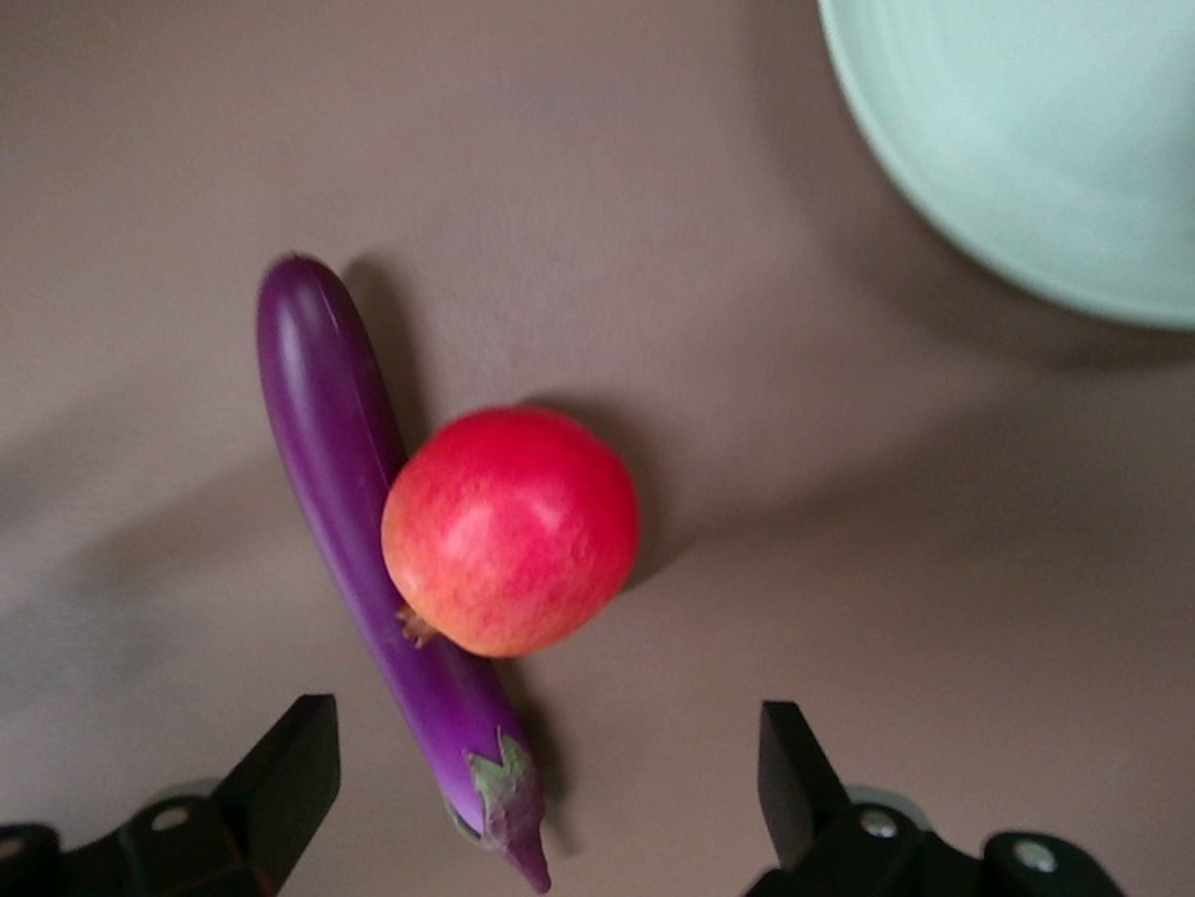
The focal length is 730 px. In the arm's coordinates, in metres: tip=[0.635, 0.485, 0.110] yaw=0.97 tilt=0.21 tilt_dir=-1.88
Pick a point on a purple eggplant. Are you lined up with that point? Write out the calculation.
Purple eggplant: at (333, 425)
Spot straight below the gripper: (603, 614)
Offset right in the picture ≈ -0.089 m
Offset up in the picture ≈ 0.055 m
Picture right, in the arm's axes = (cos(yaw), sin(yaw)) = (cos(0.97), sin(0.97)) = (0.565, 0.825)
Picture up, in the arm's axes = (-sin(yaw), cos(yaw)) = (-0.825, 0.565)
Move = offset right * picture right + offset up * picture up = -0.089 * (0.565, 0.825) + 0.055 * (-0.825, 0.565) = (-0.096, -0.042) m
New position = tip + move = (0.635, 0.485) + (-0.096, -0.042) = (0.539, 0.443) m
Distance to move = sqrt((-0.096)^2 + (-0.042)^2) = 0.105 m
Lined up (within 0.02 m)? 0.105 >= 0.02, so no
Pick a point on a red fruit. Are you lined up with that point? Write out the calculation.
Red fruit: at (512, 514)
Spot straight below the gripper: (603, 614)
Offset right in the picture ≈ -0.022 m
Offset up in the picture ≈ 0.034 m
Picture right, in the arm's axes = (cos(yaw), sin(yaw)) = (cos(0.97), sin(0.97)) = (0.565, 0.825)
Picture up, in the arm's axes = (-sin(yaw), cos(yaw)) = (-0.825, 0.565)
Move = offset right * picture right + offset up * picture up = -0.022 * (0.565, 0.825) + 0.034 * (-0.825, 0.565) = (-0.040, 0.001) m
New position = tip + move = (0.635, 0.485) + (-0.040, 0.001) = (0.595, 0.486) m
Distance to move = sqrt((-0.040)^2 + 0.001^2) = 0.040 m
Lined up (within 0.02 m)? 0.040 >= 0.02, so no
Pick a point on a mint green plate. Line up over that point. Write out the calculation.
Mint green plate: at (1031, 122)
Spot straight below the gripper: (603, 614)
Offset right in the picture ≈ 0.123 m
Offset up in the picture ≈ 0.145 m
Picture right, in the arm's axes = (cos(yaw), sin(yaw)) = (cos(0.97), sin(0.97)) = (0.565, 0.825)
Picture up, in the arm's axes = (-sin(yaw), cos(yaw)) = (-0.825, 0.565)
Move = offset right * picture right + offset up * picture up = 0.123 * (0.565, 0.825) + 0.145 * (-0.825, 0.565) = (-0.050, 0.183) m
New position = tip + move = (0.635, 0.485) + (-0.050, 0.183) = (0.585, 0.668) m
Distance to move = sqrt((-0.050)^2 + 0.183^2) = 0.190 m
Already lined up (within 0.02 m)? 0.190 >= 0.02, so no
